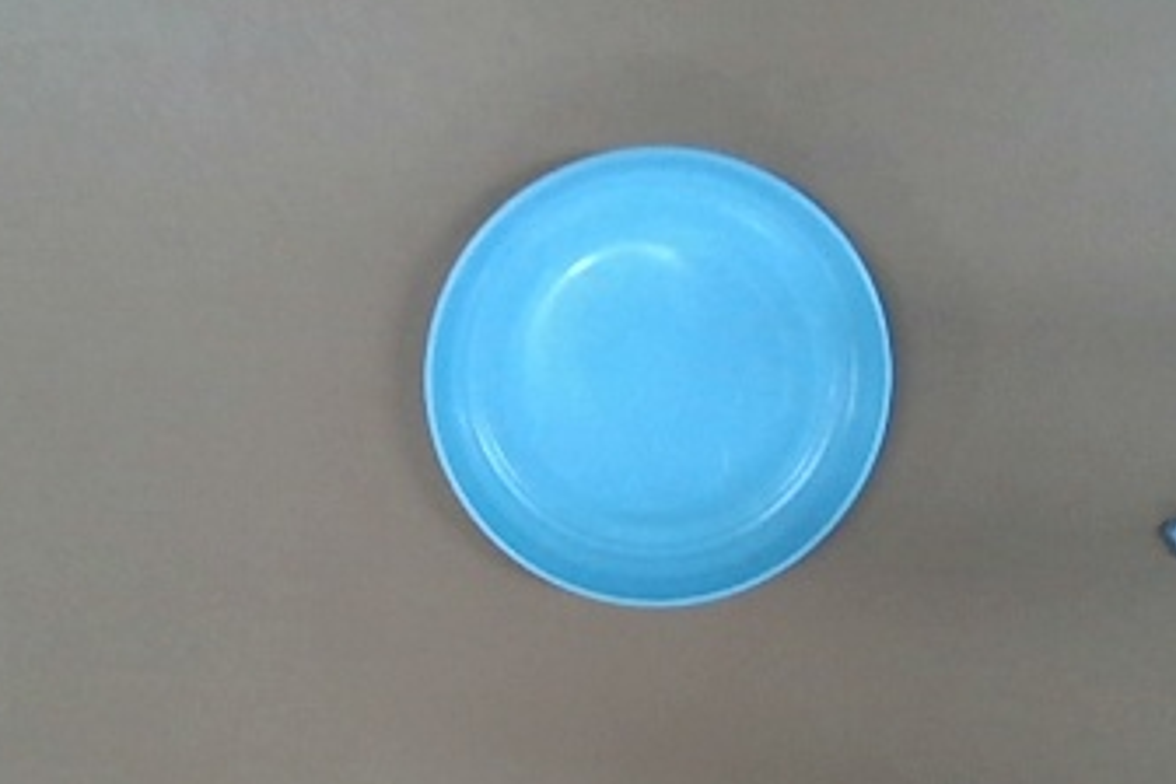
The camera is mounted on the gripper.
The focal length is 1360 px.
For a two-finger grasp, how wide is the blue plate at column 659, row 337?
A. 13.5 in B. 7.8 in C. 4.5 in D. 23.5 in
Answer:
B
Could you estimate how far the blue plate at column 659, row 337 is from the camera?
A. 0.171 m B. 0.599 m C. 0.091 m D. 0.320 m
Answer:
B
